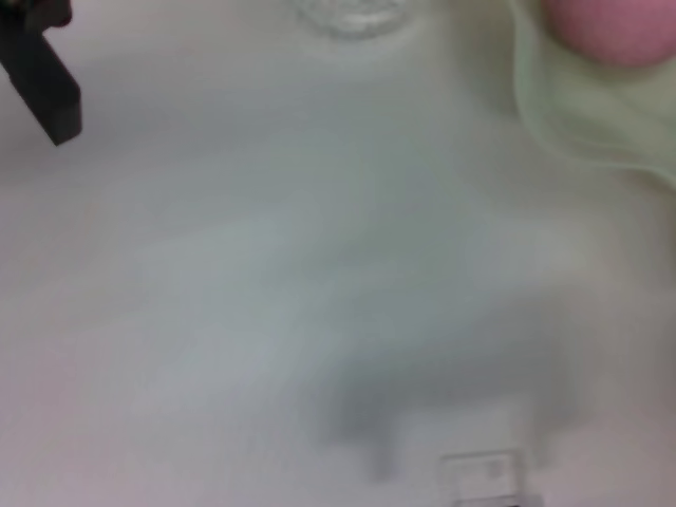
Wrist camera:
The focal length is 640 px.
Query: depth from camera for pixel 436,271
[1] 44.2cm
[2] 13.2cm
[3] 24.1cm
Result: [3] 24.1cm
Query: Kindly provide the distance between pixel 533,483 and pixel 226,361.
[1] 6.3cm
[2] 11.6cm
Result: [2] 11.6cm
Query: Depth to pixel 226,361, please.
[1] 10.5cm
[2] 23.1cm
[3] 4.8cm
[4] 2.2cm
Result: [2] 23.1cm
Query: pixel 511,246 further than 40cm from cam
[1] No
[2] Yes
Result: [1] No
